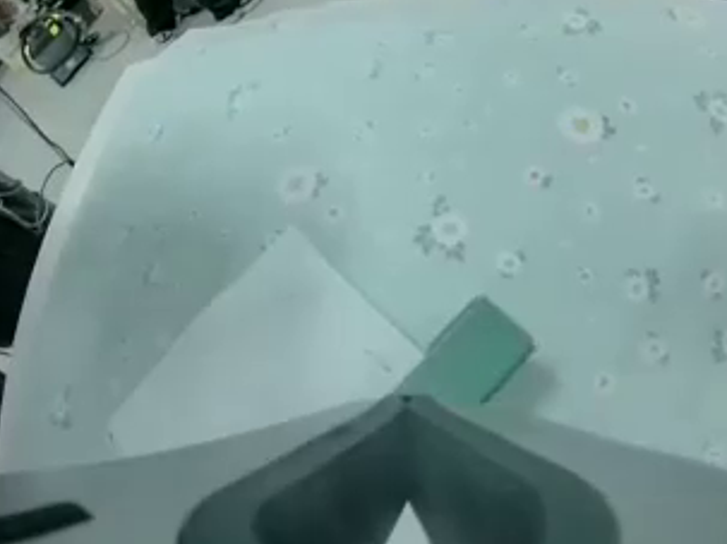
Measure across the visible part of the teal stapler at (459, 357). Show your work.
Real size ≈ 2.5 cm
Edge pixels: (437, 339), (498, 389)
Size in the image = sqrt((498 - 437)^2 + (389 - 339)^2) = 79 px
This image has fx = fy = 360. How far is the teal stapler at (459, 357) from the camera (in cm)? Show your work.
Distance from the camera = focal length * real size / size in the image = 360 * 2.5 / 79 = 11.4 cm
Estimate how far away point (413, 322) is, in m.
0.144
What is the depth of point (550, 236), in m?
0.147
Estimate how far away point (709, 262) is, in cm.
12.8
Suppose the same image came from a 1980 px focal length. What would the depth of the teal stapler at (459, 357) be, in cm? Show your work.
Distance from the camera = focal length * real size / size in the image = 1980 * 2.5 / 79 = 62.7 cm
